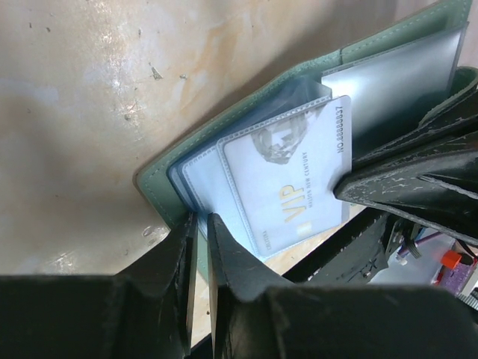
- Quick check: fingertips to the card at [284, 183], along the approach axis, how far?
- about 15 mm
- Is the target, the card at [284, 183], left or right of where the fingers are?
- right
